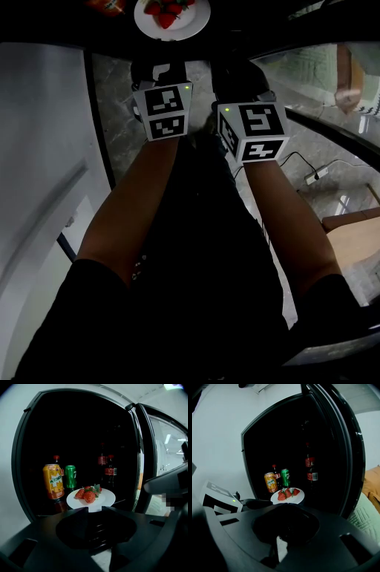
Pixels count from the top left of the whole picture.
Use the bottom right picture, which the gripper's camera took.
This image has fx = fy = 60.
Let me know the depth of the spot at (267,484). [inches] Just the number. 12
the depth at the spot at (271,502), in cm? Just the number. 19
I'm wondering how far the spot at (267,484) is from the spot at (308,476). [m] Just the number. 0.21
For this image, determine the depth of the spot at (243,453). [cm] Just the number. 21
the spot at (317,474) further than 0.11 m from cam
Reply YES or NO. YES
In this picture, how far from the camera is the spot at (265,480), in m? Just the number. 0.30
